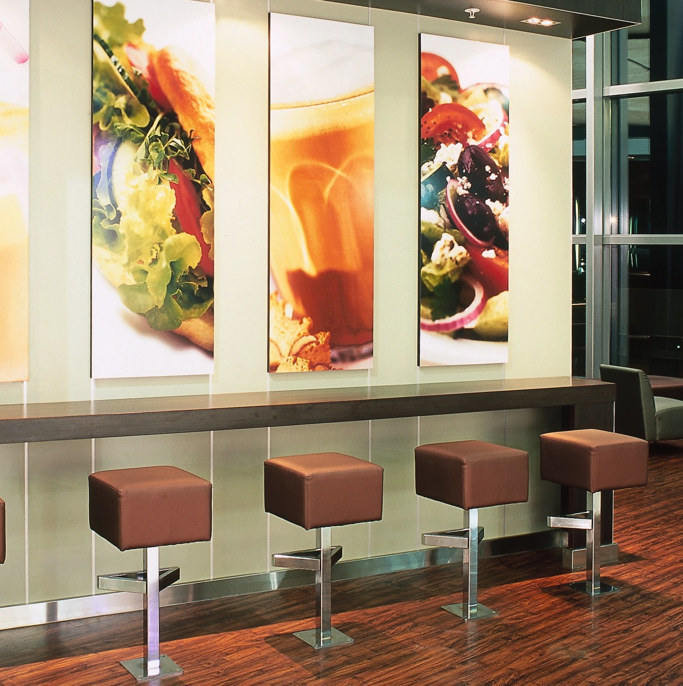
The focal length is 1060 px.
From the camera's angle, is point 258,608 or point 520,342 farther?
point 520,342

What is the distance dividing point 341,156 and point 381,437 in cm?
145

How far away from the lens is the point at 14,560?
4525mm

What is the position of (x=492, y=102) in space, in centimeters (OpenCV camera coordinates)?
(85, -136, 592)

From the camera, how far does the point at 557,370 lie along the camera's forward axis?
640 cm

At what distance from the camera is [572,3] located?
5.56m

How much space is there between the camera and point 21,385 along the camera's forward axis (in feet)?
14.9

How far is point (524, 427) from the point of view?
241 inches

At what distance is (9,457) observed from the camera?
450 cm

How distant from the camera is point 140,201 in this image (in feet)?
15.5

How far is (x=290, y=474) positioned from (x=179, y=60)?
1939 millimetres

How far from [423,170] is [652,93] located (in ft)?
16.5

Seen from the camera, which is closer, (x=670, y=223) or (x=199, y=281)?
(x=199, y=281)

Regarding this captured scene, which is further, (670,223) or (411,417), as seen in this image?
(670,223)

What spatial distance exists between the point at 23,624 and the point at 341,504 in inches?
55.8

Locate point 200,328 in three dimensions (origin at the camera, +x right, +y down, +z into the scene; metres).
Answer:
(-0.66, -0.07, 4.93)

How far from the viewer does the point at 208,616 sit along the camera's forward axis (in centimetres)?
483

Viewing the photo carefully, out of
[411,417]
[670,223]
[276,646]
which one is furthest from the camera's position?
[670,223]

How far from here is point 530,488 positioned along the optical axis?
617 centimetres

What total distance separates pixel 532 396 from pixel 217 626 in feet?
6.47

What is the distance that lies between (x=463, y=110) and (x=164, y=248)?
197 cm

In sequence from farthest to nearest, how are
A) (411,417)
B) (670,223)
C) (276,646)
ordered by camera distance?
(670,223)
(411,417)
(276,646)

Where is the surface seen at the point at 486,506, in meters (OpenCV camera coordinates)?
(0.63, 0.71, 4.85)
